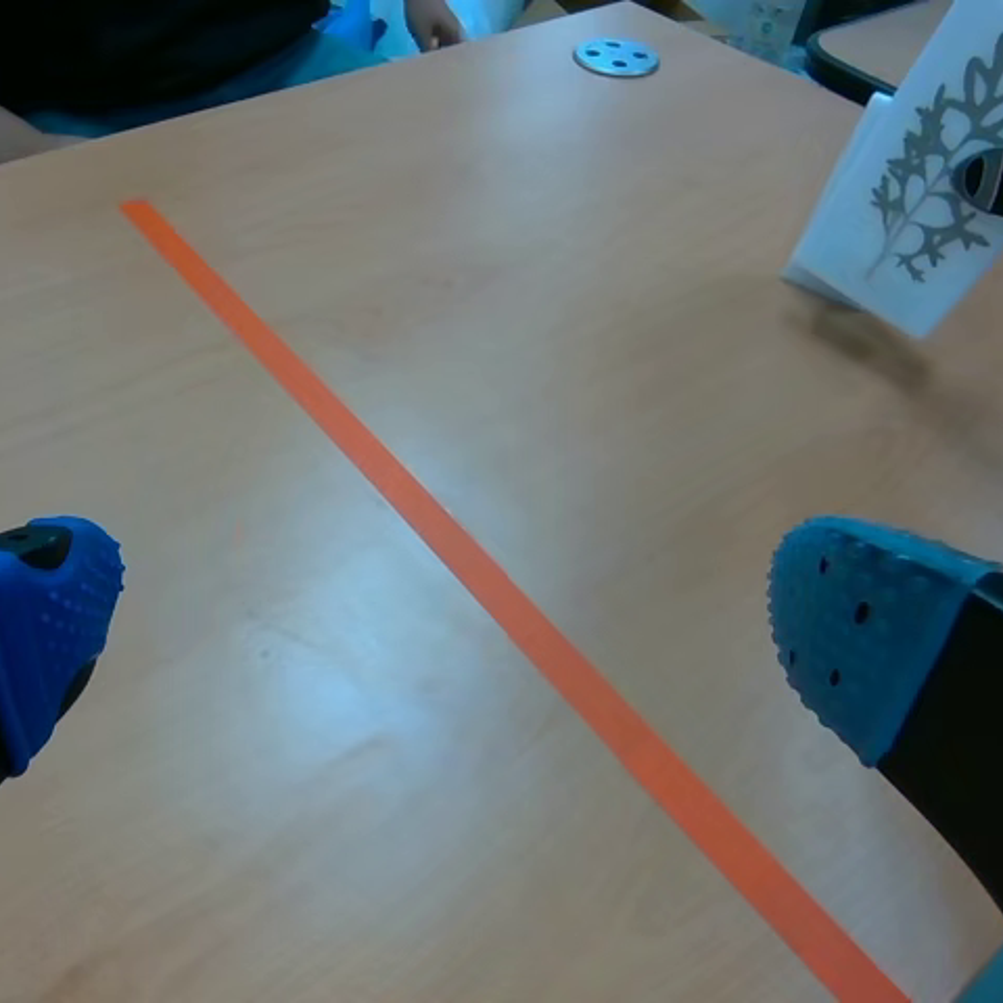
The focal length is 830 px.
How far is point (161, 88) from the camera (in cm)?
87.5
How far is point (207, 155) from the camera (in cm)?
60.4
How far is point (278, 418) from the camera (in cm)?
43.4
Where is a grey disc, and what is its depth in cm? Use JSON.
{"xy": [613, 57], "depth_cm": 74.3}
